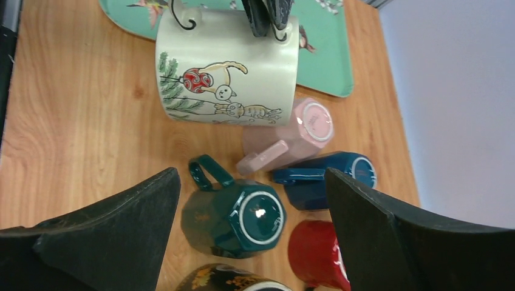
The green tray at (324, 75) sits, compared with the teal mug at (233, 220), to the right in the photo.
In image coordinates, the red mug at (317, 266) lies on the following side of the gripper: right.
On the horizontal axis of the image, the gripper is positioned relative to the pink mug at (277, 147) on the left.
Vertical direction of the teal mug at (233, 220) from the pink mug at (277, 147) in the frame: down
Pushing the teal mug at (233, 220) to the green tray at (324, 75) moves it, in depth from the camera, farther
